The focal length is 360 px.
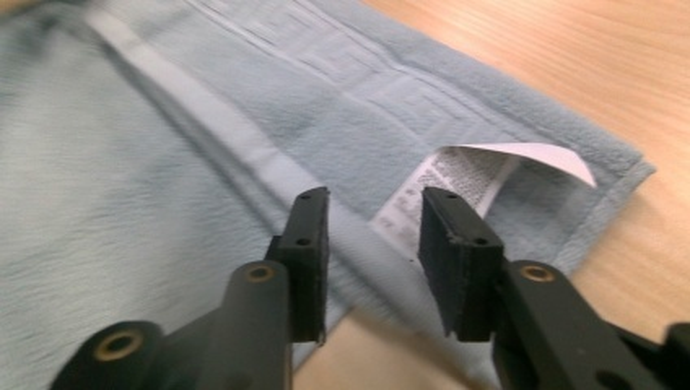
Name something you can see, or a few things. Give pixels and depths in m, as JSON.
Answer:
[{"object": "white label", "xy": [479, 173], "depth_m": 0.142}]

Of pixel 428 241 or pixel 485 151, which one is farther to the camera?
pixel 485 151

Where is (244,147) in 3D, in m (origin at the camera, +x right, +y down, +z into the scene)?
(-0.049, -0.023, 0.173)

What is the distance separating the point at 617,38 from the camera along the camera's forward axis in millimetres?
201

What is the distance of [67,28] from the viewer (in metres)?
0.28

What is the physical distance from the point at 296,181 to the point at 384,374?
0.284 feet

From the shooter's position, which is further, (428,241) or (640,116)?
(640,116)

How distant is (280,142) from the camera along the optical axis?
176 mm

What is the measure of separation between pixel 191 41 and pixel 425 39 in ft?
0.50

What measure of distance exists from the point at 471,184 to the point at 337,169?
2.28 inches

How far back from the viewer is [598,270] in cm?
13.0

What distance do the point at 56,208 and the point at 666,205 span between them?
271 millimetres

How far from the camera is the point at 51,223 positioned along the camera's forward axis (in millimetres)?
164

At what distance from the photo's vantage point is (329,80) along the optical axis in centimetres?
19.7

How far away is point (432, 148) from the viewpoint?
16.0 cm

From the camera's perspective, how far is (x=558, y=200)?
0.422 feet

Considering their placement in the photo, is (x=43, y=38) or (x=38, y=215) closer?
(x=38, y=215)

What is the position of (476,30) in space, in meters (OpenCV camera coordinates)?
(0.082, -0.103, 0.219)
